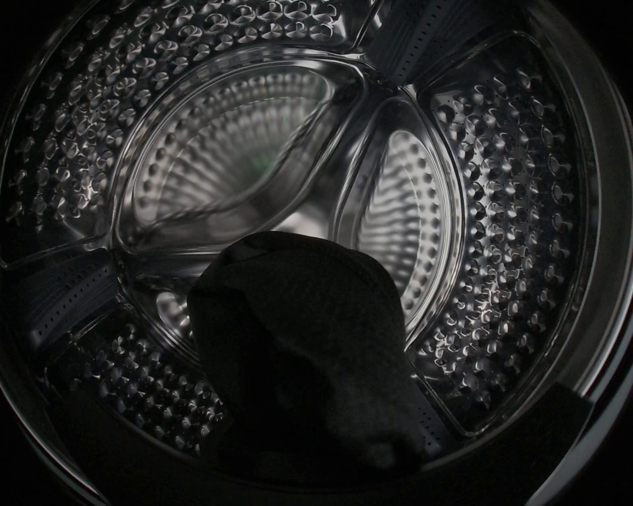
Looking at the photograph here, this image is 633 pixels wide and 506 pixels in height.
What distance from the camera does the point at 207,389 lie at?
0.559 ft

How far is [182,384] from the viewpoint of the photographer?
0.16 m

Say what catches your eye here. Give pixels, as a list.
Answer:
- dimpled steel drum [515, 198]
- black mound [296, 343]
